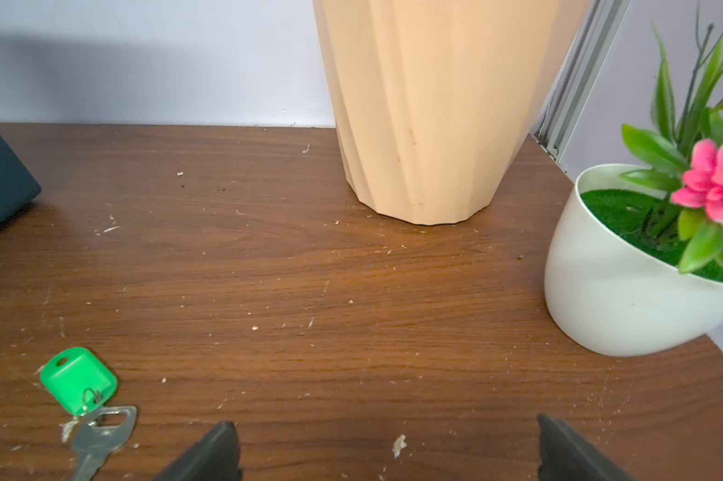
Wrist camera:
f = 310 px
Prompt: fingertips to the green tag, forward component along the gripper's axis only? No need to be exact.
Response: 6 centimetres

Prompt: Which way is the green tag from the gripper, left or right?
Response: left

